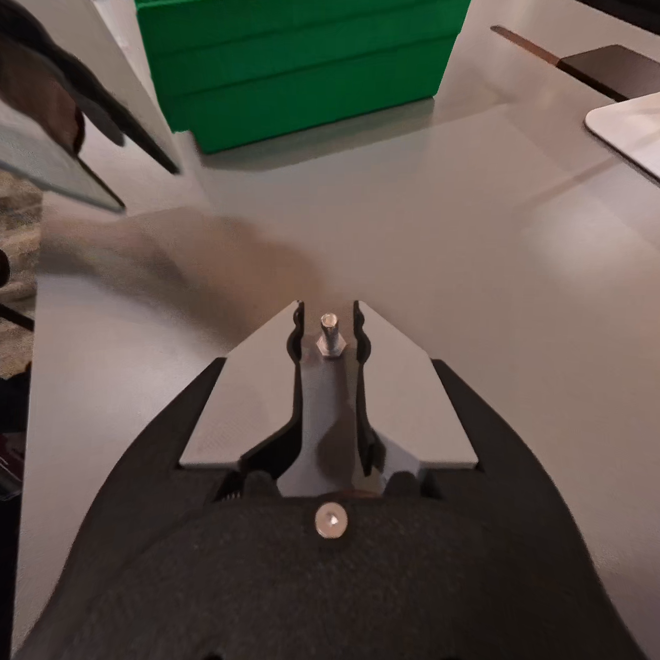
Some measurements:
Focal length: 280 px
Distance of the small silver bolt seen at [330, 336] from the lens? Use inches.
Close to 6.1in.

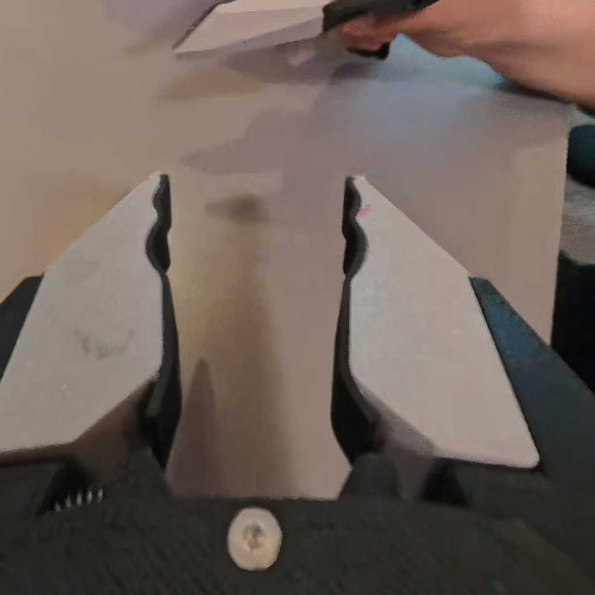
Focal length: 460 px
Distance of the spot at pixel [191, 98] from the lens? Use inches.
Close to 10.4in.

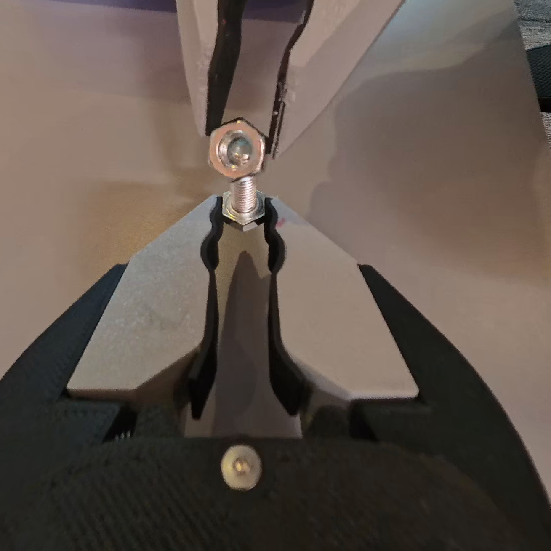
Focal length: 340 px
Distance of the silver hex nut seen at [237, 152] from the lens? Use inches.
Close to 3.8in.

